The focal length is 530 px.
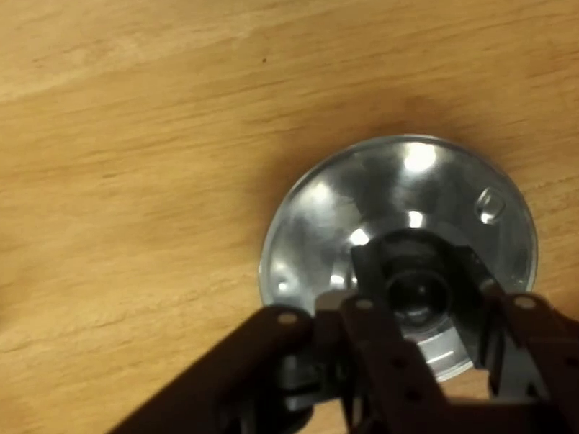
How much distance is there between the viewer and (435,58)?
0.564 ft

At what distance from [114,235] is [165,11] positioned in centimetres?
7.9

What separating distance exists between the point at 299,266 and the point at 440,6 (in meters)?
0.095

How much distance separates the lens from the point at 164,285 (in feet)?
0.660

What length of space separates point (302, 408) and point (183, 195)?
95 millimetres

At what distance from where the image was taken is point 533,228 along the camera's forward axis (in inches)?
6.78

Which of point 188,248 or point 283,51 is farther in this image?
point 188,248

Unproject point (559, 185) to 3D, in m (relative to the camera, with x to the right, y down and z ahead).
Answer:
(0.099, -0.012, 0.188)

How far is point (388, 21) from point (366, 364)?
117mm

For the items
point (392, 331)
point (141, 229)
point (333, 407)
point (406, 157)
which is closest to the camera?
point (392, 331)

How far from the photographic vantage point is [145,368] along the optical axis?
0.215 m

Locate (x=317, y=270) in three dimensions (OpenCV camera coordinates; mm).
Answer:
(9, 17, 171)

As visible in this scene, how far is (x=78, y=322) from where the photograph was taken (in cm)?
20.7

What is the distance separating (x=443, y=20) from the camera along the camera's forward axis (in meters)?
0.168

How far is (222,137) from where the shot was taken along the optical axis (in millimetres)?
181

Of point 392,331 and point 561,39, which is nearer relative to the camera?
point 392,331

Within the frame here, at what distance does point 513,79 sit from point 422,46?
0.111ft

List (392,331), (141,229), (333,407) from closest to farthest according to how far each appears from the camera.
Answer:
1. (392,331)
2. (141,229)
3. (333,407)

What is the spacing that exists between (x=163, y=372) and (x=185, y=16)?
0.135 metres

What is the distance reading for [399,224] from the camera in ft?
0.537

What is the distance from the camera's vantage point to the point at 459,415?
8.5 centimetres

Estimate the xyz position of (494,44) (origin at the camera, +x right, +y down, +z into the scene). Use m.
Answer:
(0.067, -0.057, 0.171)

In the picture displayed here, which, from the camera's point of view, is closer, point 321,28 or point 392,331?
point 392,331
